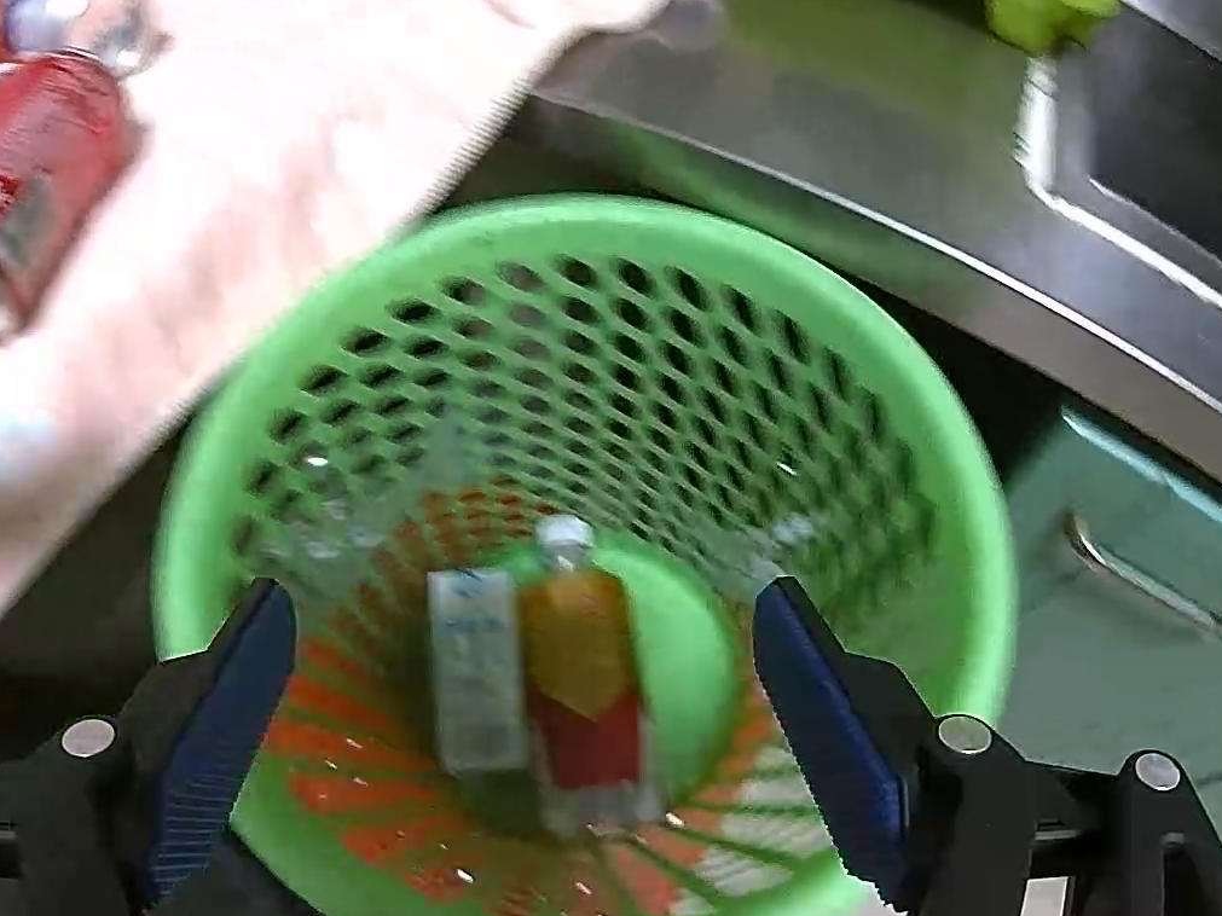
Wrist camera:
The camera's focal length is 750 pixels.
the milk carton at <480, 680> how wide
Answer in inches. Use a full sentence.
Edge to edge, the milk carton at <480, 680> spans 1.9 in.

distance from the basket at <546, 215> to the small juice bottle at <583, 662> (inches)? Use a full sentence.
The small juice bottle at <583, 662> lies at a distance from the basket at <546, 215> of about 8.5 in.

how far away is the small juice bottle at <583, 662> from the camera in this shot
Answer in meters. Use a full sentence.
In camera coordinates, the small juice bottle at <583, 662> has a depth of 0.354 m.

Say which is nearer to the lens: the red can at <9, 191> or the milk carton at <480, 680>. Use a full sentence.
Depth-wise, of the red can at <9, 191> and the milk carton at <480, 680>, the nearer is the red can.

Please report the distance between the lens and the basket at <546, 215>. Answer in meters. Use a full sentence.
From the viewpoint of this photo, the basket at <546, 215> is 0.287 m away.

